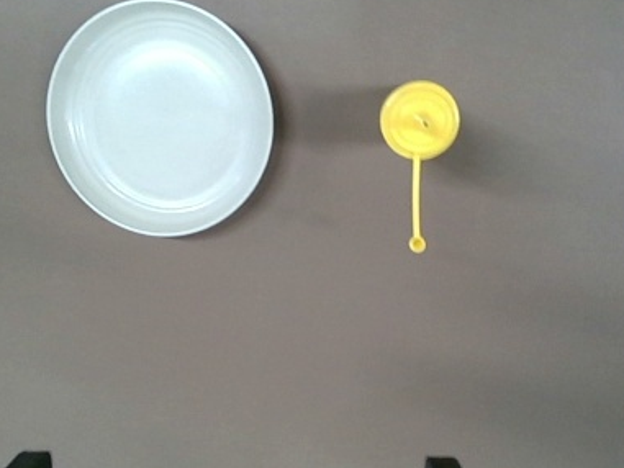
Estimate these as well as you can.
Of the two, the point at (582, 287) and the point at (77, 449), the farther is the point at (77, 449).
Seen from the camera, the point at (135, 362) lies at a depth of 24.0 inches.
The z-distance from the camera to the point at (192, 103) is 21.3 inches.
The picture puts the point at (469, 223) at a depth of 21.3 inches.
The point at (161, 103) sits 21.5 inches from the camera.
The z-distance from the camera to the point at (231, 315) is 23.1 inches.
